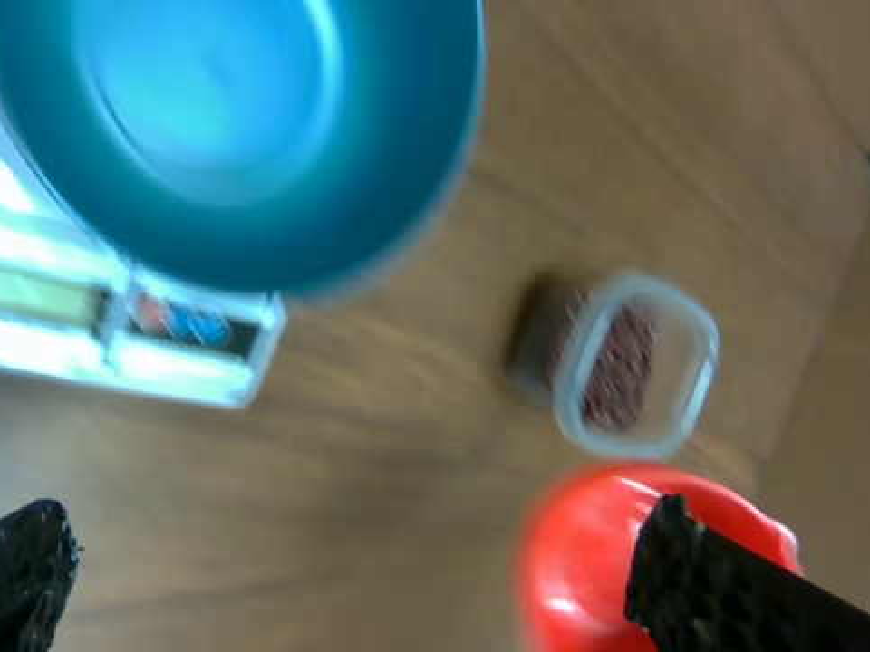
Measured sideways from the fingers, the position of the blue bowl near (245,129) is 4.9 centimeters left.
Measured sideways from the fingers, the position of the scale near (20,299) is 13.7 centimeters left.
Measured along the approach axis, the fingertips are short of the blue bowl by 18.6 centimeters.
Along the camera's viewing axis, the scale is 23.6 centimeters out.
As shown by the wrist cam, the gripper reaches the blue bowl in aim by moving up.
